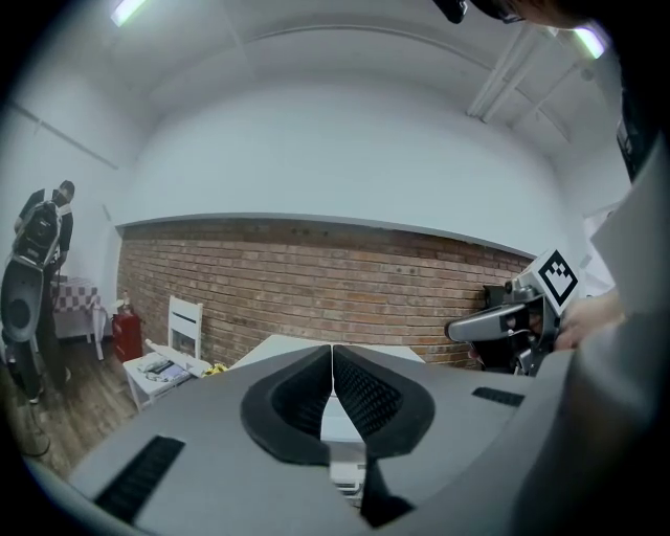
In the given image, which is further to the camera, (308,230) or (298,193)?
(308,230)

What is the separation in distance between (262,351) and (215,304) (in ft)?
1.778

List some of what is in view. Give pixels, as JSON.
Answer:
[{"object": "table", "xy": [277, 351]}]

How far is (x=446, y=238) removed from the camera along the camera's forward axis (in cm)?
88.0

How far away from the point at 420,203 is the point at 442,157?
44.3 centimetres

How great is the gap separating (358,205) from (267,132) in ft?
2.755

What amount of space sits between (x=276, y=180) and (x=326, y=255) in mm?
515

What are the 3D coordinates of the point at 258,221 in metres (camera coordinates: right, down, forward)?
(-0.467, -0.304, 0.929)

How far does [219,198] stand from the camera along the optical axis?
2.626ft

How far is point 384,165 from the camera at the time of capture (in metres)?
0.779

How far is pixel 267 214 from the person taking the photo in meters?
0.792

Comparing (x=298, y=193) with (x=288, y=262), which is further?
(x=288, y=262)

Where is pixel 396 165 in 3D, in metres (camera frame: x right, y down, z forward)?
(0.373, -0.596, 0.777)

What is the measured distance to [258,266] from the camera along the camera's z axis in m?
0.901

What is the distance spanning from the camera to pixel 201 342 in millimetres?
866

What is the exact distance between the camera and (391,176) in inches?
30.41

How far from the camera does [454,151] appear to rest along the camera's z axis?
2.556 feet
